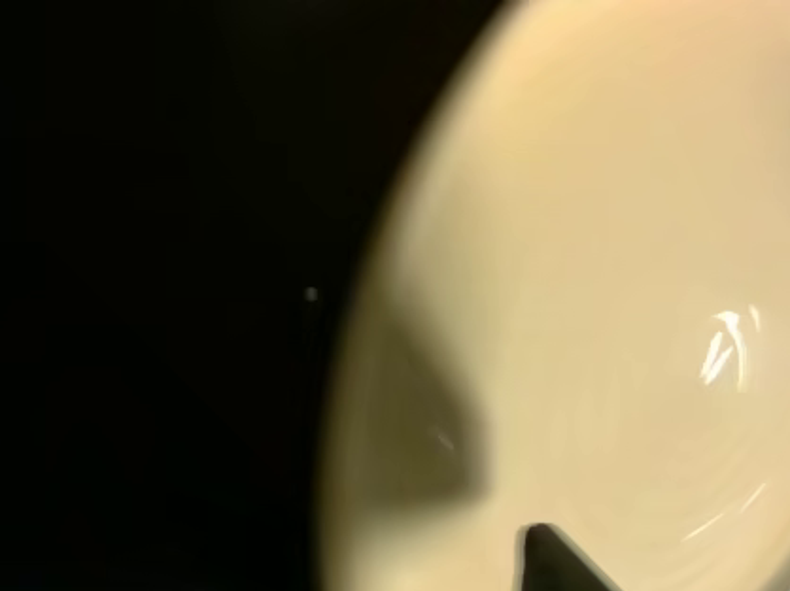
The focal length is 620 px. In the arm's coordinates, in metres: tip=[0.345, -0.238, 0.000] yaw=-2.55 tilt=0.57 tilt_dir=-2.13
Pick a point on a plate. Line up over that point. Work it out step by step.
Plate: at (679, 310)
Going straight down, the gripper lands at: (386, 538)
Error right in the picture ≈ 0.066 m
Error up in the picture ≈ 0.033 m
Picture right, in the arm's axes = (cos(yaw), sin(yaw)) = (cos(-2.55), sin(-2.55)) = (-0.830, -0.558)
Picture up, in the arm's axes = (-sin(yaw), cos(yaw)) = (0.558, -0.830)
Move = error right × picture right + error up × picture up = 0.066 × (-0.830, -0.558) + 0.033 × (0.558, -0.830) = (-0.036, -0.064) m
New position = tip + move = (0.345, -0.238) + (-0.036, -0.064) = (0.309, -0.302) m
Distance to move = √((-0.036)² + (-0.064)²) = 0.073 m
Lined up before moving (within 0.02 m)? 0.073 ≥ 0.02, so no
